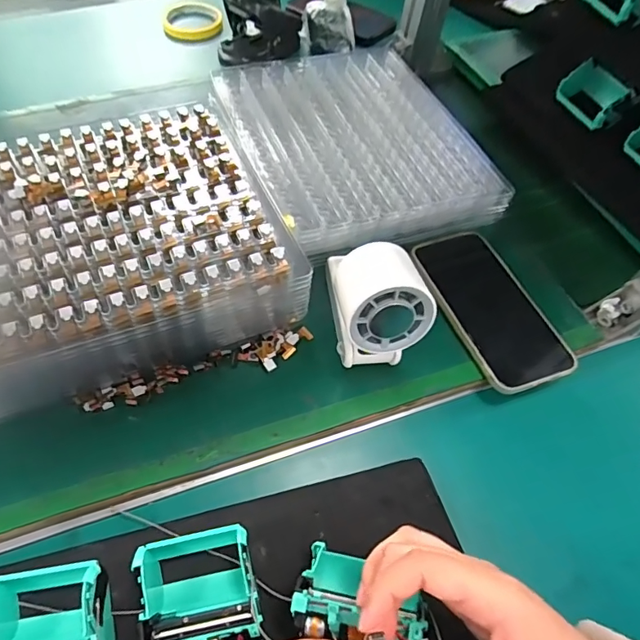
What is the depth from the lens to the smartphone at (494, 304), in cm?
40.5
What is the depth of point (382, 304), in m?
0.323
